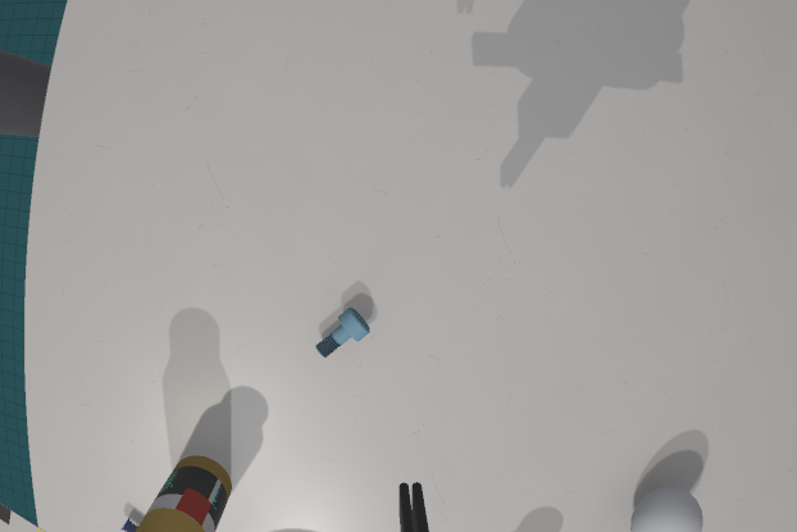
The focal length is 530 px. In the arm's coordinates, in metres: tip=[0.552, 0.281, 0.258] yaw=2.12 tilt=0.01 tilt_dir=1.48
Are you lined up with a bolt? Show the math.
Bolt: pixel (344, 332)
Spot straight below the gripper: (387, 343)
Offset right in the image ≈ -0.026 m
Offset up in the image ≈ 0.011 m
Image right, in the arm's axes = (cos(yaw), sin(yaw)) = (cos(2.12), sin(2.12)) = (-0.522, 0.853)
Image up, in the arm's axes = (-sin(yaw), cos(yaw)) = (-0.853, -0.522)
Move = offset right · image right + offset up · image up = -0.026 · (-0.522, 0.853) + 0.011 · (-0.853, -0.522) = (0.004, -0.028) m
Goal = tip + move = (0.552, 0.281) + (0.004, -0.028) = (0.556, 0.253) m
Length of the move = √(0.004² + (-0.028)²) = 0.028 m
Lined up (within 0.02 m)? 0.028 ≥ 0.02, so no
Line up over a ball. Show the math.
Ball: pixel (666, 523)
Spot straight below the gripper: (387, 343)
Offset right in the image ≈ 0.193 m
Offset up in the image ≈ -0.126 m
Image right, in the arm's axes = (cos(yaw), sin(yaw)) = (cos(2.12), sin(2.12)) = (-0.522, 0.853)
Image up, in the arm's axes = (-sin(yaw), cos(yaw)) = (-0.853, -0.522)
Move = offset right · image right + offset up · image up = 0.193 · (-0.522, 0.853) + (-0.126) · (-0.853, -0.522) = (0.007, 0.230) m
Goal = tip + move = (0.552, 0.281) + (0.007, 0.230) = (0.559, 0.511) m
Length of the move = √(0.007² + 0.230²) = 0.230 m
Lined up before the move (within 0.02 m)? 0.230 ≥ 0.02, so no
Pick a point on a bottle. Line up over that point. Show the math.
Bottle: pixel (178, 528)
Spot straight below the gripper: (387, 343)
Offset right in the image ≈ -0.121 m
Offset up in the image ≈ -0.083 m
Image right, in the arm's axes = (cos(yaw), sin(yaw)) = (cos(2.12), sin(2.12)) = (-0.522, 0.853)
Image up, in the arm's axes = (-sin(yaw), cos(yaw)) = (-0.853, -0.522)
Move = offset right · image right + offset up · image up = -0.121 · (-0.522, 0.853) + (-0.083) · (-0.853, -0.522) = (0.134, -0.060) m
Goal = tip + move = (0.552, 0.281) + (0.134, -0.060) = (0.686, 0.221) m
Length of the move = √(0.134² + (-0.060)²) = 0.147 m
Lined up before the move (within 0.02 m)? 0.147 ≥ 0.02, so no
